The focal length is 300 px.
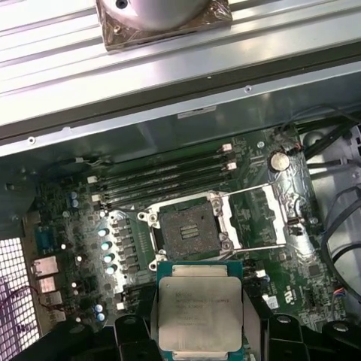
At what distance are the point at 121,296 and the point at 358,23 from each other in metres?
0.412

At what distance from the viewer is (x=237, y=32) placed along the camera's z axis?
0.363m

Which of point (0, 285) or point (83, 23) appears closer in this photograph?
point (0, 285)

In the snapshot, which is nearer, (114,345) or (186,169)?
(114,345)

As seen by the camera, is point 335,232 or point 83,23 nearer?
point 335,232

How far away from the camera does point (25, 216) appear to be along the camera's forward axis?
305mm

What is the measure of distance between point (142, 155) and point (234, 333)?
224 millimetres

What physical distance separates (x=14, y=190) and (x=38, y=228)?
0.270 feet

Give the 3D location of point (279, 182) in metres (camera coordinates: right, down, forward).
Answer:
(0.109, 0.003, 0.327)

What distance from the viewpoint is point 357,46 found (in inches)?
7.27

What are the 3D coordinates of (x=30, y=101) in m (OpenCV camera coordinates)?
(-0.184, -0.097, 0.365)

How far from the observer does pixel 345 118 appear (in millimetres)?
341

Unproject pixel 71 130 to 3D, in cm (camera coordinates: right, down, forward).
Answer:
(-6.8, -3.1, 18.5)

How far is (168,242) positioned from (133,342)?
226mm

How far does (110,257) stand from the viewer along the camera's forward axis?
1.042 ft

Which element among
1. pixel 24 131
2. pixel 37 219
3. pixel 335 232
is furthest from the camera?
pixel 335 232

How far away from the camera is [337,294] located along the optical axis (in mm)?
298

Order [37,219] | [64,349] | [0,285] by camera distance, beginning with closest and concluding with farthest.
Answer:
[64,349] → [0,285] → [37,219]

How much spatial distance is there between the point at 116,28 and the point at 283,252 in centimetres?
32.5

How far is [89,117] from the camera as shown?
185 mm

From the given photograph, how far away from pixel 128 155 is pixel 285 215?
0.606 feet

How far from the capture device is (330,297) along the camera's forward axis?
315mm

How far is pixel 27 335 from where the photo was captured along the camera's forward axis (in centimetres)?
26.5
